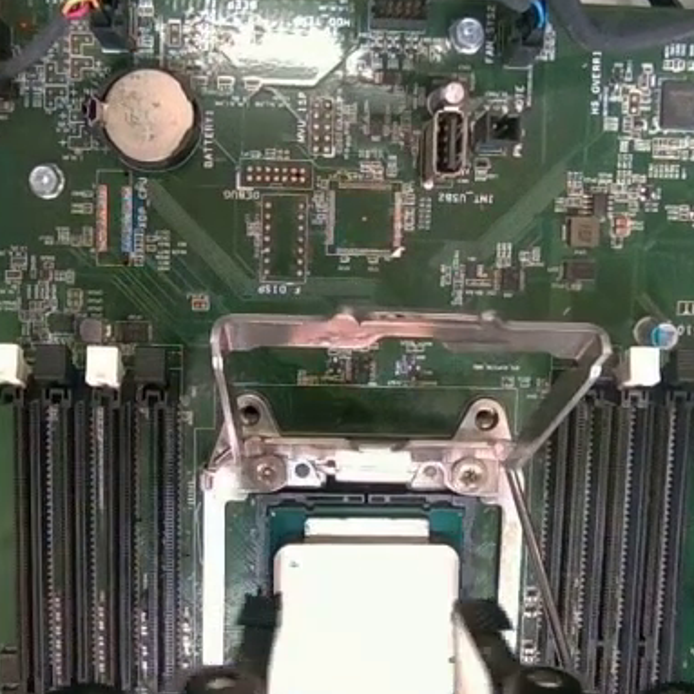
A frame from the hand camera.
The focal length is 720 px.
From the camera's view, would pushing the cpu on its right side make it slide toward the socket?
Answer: yes
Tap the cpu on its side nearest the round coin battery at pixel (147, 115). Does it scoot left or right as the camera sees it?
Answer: right
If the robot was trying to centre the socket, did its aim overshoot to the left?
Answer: no
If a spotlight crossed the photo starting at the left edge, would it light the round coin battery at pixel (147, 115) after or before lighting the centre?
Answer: before
